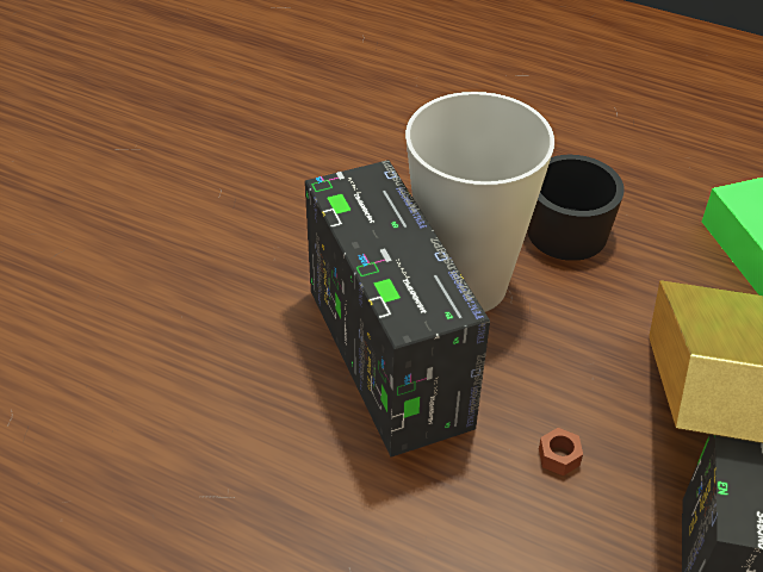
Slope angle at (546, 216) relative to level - 86 deg
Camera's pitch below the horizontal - 46 deg
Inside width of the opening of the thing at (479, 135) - 0.071 meters
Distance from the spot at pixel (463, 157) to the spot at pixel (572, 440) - 0.167 meters
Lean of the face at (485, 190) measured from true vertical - 4 deg
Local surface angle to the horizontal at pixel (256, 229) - 0 deg
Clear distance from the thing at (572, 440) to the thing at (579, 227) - 0.130 meters
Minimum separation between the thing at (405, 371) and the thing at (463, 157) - 0.004 meters
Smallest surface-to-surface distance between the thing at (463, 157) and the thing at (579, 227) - 0.022 meters
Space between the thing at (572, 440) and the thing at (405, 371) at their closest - 0.033 meters
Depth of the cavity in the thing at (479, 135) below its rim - 0.102 meters
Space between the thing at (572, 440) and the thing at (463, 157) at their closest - 0.090 meters
